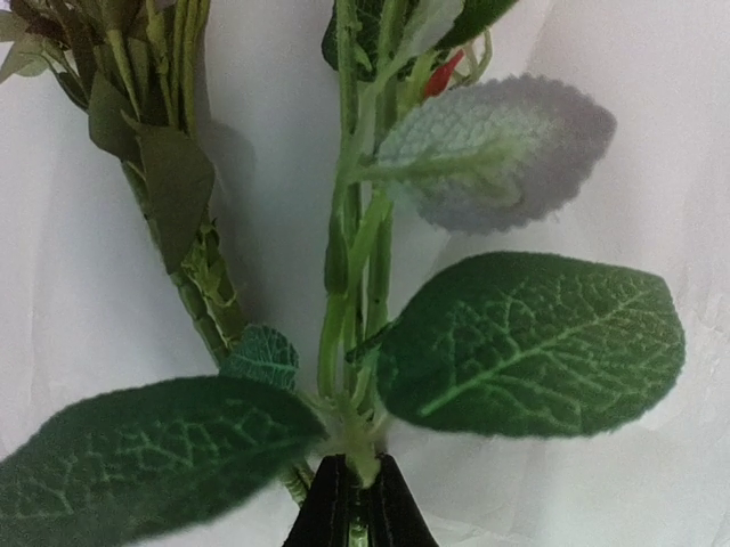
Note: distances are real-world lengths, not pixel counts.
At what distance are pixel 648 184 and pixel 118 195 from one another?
146mm

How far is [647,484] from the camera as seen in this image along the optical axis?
0.078 meters

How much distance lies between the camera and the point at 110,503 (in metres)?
0.044

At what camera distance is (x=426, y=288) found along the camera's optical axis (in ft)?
0.275

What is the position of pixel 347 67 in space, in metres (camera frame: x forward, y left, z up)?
(0.074, 0.002, 0.043)

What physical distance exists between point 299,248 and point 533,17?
81 millimetres

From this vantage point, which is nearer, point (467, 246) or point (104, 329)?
point (467, 246)

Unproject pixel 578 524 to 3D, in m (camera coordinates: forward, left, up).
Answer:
(0.084, -0.063, -0.071)

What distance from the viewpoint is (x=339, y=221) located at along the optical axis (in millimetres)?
82

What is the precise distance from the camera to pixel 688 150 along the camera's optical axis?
68 mm

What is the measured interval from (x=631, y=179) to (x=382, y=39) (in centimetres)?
6.3

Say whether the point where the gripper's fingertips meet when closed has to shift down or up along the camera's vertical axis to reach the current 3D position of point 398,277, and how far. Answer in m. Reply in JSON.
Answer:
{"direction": "up", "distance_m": 0.050}

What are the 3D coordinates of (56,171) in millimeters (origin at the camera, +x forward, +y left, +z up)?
(113, 111, 38)

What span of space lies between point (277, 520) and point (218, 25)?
14.9 cm

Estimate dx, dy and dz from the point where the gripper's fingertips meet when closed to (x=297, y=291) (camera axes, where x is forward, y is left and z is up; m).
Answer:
(0.000, 0.017, 0.047)

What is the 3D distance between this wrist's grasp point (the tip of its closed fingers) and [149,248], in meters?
0.086

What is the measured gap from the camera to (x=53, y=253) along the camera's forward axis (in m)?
0.117

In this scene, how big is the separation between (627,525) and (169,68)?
178 millimetres

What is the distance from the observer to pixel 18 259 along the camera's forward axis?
0.124 m

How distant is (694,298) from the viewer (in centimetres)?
7.2

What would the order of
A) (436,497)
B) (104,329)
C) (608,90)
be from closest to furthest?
1. (608,90)
2. (436,497)
3. (104,329)

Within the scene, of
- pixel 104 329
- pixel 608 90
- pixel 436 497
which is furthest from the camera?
pixel 104 329

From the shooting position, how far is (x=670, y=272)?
0.073m

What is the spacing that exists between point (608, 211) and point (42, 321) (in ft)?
0.631

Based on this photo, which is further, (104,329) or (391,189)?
(104,329)

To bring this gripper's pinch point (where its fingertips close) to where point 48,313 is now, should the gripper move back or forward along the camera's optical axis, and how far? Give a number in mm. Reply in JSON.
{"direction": "forward", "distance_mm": 27}
